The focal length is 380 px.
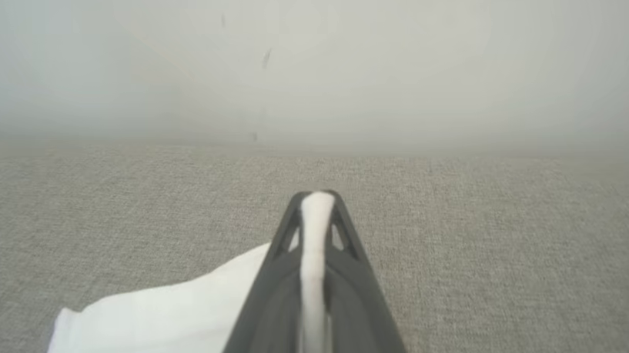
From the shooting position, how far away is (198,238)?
0.176 m

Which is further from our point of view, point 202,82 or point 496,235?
point 202,82

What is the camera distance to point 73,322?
5.70 inches

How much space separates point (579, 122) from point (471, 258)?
0.286m

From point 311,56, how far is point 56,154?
218mm

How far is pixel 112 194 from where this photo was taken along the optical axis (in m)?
0.210

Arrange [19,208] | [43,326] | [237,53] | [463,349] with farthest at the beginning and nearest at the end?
1. [237,53]
2. [19,208]
3. [43,326]
4. [463,349]

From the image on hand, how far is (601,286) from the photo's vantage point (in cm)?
13.2

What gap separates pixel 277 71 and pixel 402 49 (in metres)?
0.118

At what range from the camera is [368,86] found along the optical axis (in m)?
0.360

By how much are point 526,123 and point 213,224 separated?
31.7cm

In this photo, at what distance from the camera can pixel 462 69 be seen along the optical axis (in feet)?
1.107

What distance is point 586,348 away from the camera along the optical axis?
0.116 metres

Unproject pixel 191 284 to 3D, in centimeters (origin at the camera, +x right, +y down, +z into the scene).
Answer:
(-5.0, 4.4, 15.4)

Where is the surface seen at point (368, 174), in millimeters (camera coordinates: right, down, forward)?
(29, -1, 202)

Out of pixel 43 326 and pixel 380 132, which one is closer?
pixel 43 326

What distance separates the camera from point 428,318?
0.131m

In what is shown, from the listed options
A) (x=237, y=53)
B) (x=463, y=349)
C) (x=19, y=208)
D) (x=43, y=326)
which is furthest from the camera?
(x=237, y=53)

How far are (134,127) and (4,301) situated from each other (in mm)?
300

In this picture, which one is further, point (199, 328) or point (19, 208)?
point (19, 208)

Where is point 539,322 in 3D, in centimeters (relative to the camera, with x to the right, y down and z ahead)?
(7.8, 5.1, 12.5)

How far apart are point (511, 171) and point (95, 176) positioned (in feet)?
0.773

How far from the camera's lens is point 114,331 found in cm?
14.0
